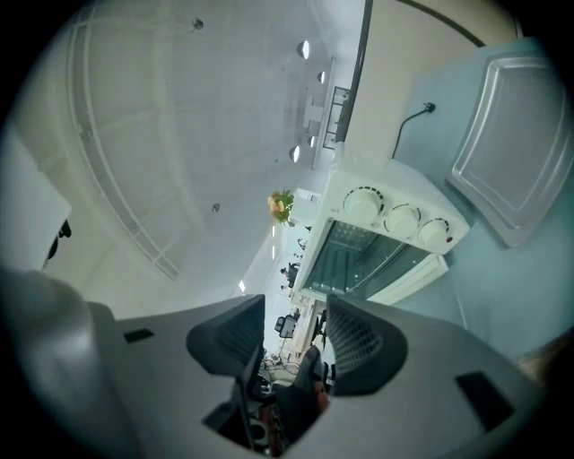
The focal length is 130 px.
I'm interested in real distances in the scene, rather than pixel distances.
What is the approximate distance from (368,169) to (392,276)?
31.3 cm

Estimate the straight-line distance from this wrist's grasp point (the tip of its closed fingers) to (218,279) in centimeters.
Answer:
296.4

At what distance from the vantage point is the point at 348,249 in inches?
22.30

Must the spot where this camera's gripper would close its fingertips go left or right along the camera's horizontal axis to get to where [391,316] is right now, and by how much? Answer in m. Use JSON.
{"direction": "right", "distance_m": 0.063}

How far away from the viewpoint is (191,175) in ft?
7.20

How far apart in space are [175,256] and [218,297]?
4.199 feet

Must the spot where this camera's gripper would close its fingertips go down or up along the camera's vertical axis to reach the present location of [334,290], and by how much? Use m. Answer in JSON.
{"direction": "down", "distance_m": 0.164}

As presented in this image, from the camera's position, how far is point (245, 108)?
102.69 inches

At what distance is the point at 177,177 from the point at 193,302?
236.1cm

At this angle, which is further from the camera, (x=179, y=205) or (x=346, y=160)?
(x=179, y=205)

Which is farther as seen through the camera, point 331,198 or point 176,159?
point 176,159

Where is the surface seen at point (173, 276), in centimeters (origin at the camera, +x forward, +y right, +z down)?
(220.4, -251.4, 102.5)

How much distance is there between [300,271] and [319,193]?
5709 millimetres

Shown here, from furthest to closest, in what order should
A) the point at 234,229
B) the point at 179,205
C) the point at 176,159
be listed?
the point at 234,229 > the point at 179,205 > the point at 176,159

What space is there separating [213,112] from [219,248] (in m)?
2.94

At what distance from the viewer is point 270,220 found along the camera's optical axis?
12.563 ft

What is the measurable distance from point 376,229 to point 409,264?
0.19m

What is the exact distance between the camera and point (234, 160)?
3094 millimetres

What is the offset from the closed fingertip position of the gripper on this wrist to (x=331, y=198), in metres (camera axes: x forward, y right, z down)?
(0.068, 0.058, -0.092)

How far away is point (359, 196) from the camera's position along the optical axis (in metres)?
0.15

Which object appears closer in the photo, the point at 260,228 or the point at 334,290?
the point at 334,290

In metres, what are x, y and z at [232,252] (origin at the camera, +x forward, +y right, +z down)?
(2.903, -1.376, 0.559)

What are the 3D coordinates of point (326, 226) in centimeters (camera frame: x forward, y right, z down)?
(21.5, 5.3, -0.2)

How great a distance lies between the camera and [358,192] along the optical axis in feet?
0.51

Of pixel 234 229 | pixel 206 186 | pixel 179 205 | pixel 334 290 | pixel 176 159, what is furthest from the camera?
pixel 234 229

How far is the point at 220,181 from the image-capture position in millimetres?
2948

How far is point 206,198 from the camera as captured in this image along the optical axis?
275.7 cm
